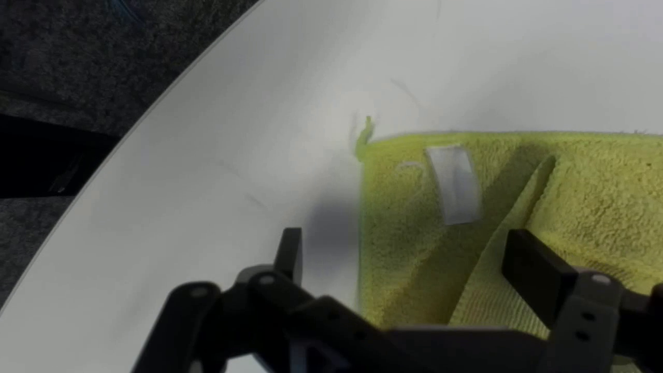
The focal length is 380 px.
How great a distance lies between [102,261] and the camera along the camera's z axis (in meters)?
0.205

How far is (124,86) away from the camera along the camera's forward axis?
3.181ft

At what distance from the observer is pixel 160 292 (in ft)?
0.665

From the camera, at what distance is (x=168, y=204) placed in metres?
0.200

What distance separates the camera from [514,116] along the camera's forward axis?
7.22 inches

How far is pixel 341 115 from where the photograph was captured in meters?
0.191

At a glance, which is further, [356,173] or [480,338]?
[356,173]

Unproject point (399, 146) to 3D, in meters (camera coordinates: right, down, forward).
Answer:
(0.033, -0.021, 0.188)

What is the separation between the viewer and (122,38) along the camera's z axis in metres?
0.966

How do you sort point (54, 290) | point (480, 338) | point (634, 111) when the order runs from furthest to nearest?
point (54, 290), point (634, 111), point (480, 338)

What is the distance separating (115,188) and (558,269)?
8.14 inches

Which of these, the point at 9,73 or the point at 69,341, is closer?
the point at 69,341

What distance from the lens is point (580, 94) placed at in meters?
0.179

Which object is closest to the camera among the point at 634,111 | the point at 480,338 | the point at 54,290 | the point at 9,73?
the point at 480,338

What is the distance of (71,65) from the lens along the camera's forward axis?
0.979 metres

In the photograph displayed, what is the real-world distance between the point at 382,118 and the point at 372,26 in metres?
0.046

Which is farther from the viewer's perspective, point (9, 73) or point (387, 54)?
point (9, 73)

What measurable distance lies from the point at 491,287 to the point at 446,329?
9.3 cm

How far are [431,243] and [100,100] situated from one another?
41.42 inches

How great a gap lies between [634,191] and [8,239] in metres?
1.299

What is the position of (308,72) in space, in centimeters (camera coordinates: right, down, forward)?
(-1.2, -5.9, 19.2)

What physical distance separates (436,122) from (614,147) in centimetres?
8.0

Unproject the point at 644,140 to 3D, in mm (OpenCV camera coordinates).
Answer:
(142, -22, 174)
